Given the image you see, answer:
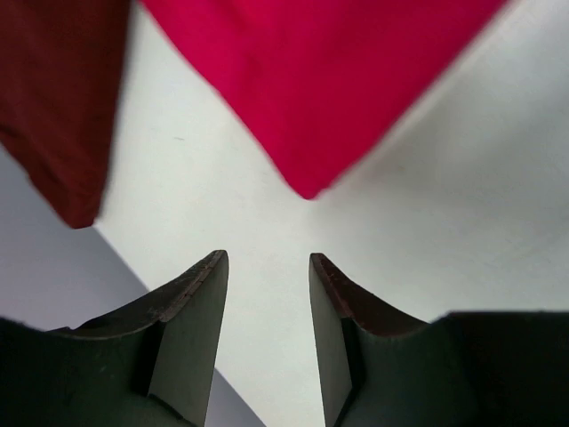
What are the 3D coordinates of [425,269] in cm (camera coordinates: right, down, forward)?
(7.7, 2.7, 18.4)

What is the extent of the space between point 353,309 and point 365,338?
23mm

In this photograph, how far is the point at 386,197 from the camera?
7.06 inches

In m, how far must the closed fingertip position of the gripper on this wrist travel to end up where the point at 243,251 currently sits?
0.114

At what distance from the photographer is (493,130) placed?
5.55 inches

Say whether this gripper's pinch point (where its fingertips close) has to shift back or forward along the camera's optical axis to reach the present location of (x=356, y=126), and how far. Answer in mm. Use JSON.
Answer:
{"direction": "forward", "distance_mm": 19}

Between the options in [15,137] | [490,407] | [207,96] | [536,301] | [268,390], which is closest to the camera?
[490,407]

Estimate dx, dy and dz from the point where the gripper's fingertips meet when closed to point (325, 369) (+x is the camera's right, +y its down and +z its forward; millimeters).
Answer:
(19, 30, -42)

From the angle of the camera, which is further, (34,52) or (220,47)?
(34,52)

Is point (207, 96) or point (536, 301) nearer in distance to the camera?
point (536, 301)

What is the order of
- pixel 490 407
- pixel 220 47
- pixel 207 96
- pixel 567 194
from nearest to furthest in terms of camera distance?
pixel 490 407, pixel 567 194, pixel 220 47, pixel 207 96

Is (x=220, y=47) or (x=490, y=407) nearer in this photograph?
(x=490, y=407)

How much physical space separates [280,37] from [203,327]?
14.2 centimetres

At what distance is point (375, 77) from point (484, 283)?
11.2 centimetres

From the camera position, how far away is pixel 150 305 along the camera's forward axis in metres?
0.086

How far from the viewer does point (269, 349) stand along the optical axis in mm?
294

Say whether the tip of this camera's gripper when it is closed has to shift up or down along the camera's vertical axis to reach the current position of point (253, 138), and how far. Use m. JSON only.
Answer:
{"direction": "up", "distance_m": 0.063}

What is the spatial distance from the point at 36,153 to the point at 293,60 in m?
0.295

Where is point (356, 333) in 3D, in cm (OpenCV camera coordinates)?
(1.5, 2.2, 6.8)

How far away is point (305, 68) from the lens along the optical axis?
0.172 metres

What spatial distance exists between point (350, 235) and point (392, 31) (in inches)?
4.14

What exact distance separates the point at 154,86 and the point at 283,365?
240mm

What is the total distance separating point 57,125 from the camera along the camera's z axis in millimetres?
274

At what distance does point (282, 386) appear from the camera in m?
0.307

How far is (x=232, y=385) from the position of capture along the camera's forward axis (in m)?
0.356

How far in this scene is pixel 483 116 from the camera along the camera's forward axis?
0.463 ft

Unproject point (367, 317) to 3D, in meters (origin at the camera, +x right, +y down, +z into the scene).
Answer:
(0.020, 0.022, 0.078)
